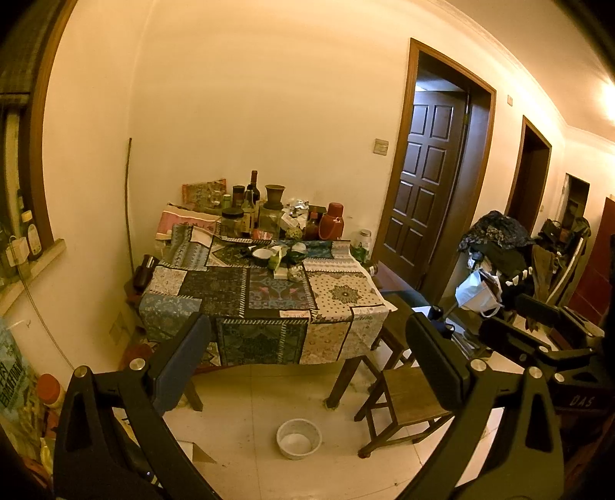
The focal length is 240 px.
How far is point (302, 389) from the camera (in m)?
1.063
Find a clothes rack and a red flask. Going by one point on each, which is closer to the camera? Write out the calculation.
Clothes rack: at (499, 261), depth ≈ 124.7 cm
Red flask: at (333, 227), depth ≈ 95.7 cm
Compare the depths: 95.7 < 124.7
Closer: red flask
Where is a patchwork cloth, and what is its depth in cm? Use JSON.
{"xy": [269, 307], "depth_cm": 62.4}
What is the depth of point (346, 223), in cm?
134.0
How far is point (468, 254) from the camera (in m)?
1.552
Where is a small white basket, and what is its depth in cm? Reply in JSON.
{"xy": [298, 439], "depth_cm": 79.0}
